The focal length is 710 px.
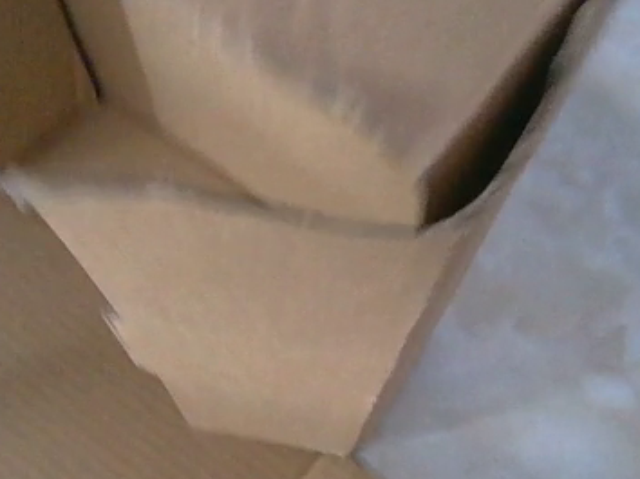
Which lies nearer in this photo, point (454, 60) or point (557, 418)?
point (454, 60)

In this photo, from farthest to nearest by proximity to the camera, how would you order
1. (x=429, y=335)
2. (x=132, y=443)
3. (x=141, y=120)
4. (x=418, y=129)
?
(x=141, y=120) > (x=429, y=335) > (x=132, y=443) > (x=418, y=129)

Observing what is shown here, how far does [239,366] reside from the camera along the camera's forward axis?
14.4cm

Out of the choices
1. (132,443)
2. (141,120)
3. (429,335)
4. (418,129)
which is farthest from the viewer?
(141,120)

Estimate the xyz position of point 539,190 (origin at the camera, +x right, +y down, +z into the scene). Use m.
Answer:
(0.085, -0.019, 0.273)

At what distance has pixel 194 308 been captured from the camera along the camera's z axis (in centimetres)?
11.9

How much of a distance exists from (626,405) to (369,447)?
0.290 ft

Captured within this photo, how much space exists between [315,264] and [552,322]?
0.17 metres

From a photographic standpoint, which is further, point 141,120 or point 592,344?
point 141,120

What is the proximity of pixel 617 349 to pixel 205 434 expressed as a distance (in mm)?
142

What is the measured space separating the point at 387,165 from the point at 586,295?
188 mm

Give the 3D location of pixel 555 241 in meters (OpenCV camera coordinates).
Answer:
(0.087, 0.001, 0.261)

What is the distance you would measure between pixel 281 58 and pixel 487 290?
0.573ft

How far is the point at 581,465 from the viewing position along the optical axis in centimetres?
21.6

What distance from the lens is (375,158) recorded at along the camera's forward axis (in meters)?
0.09

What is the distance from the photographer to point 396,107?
0.285 feet

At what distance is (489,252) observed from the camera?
255 mm

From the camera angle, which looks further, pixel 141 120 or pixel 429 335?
pixel 141 120

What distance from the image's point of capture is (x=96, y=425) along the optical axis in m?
0.21

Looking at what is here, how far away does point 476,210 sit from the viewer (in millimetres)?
84

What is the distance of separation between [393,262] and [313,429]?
10.6 centimetres

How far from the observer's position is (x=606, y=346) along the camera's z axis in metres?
0.24

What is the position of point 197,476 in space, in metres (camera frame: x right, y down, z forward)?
(-0.036, 0.069, 0.204)
